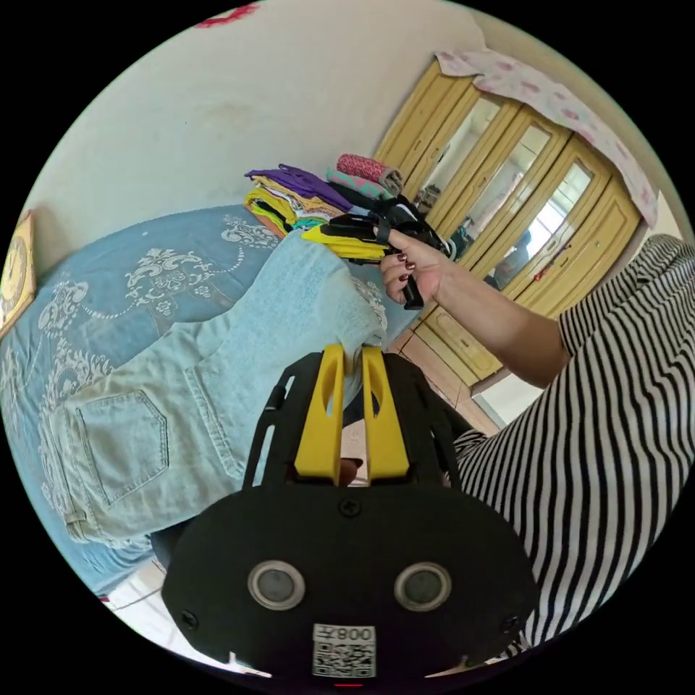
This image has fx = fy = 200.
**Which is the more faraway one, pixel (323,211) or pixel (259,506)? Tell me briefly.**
Measured from the camera, the farther of pixel (323,211) and pixel (259,506) is pixel (323,211).

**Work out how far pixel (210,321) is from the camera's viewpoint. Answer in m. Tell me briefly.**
Measured from the camera, pixel (210,321) is 0.436 m away.

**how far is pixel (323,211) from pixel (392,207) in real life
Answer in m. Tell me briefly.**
Pixel (392,207) and pixel (323,211) sit about 0.377 m from each other.

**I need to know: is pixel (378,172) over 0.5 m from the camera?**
Yes

